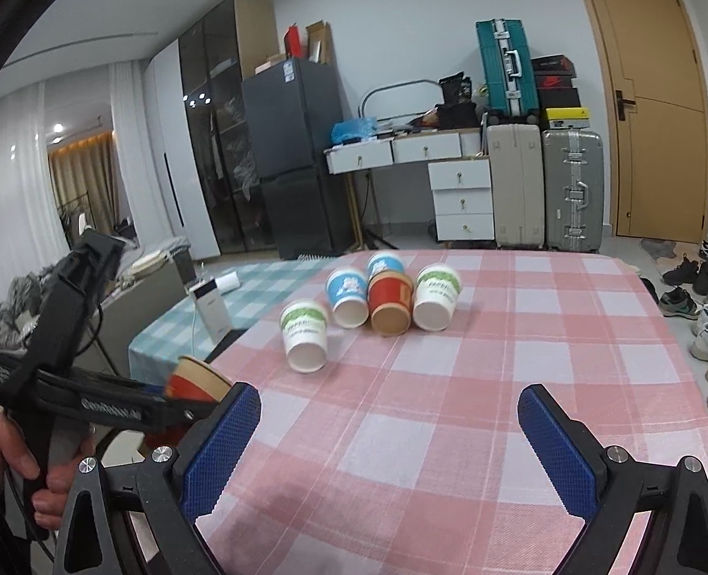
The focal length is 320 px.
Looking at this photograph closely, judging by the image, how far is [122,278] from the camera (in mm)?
1022

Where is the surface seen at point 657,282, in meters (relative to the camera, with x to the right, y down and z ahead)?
(1.587, -0.048, 1.071)

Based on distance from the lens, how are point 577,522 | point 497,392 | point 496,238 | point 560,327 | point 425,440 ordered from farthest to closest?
point 496,238, point 560,327, point 497,392, point 425,440, point 577,522

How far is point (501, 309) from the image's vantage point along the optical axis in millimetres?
443

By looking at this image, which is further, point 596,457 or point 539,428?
point 539,428

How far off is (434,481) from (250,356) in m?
0.34

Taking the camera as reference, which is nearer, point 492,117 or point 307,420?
point 307,420

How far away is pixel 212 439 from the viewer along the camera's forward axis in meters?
0.08

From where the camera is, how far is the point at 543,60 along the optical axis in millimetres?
1238

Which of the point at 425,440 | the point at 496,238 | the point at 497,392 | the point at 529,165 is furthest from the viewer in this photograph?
the point at 496,238

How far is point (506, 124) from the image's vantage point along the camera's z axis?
1.37m

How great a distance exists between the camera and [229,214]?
101.97 inches

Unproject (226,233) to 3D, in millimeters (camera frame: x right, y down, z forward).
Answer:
(-1182, -502, 2708)

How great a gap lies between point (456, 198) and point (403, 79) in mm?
1044

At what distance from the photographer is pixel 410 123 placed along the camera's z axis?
1824mm

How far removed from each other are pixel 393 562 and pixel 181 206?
3317 millimetres

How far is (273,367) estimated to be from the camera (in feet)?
1.42

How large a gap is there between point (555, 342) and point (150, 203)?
11.531 feet

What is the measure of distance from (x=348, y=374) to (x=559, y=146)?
1.65 meters

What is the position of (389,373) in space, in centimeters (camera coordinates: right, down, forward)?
(4.2, 10.6, 37.4)

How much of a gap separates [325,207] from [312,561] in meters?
2.03

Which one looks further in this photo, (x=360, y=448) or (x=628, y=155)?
(x=628, y=155)

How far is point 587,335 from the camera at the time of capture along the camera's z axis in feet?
1.09
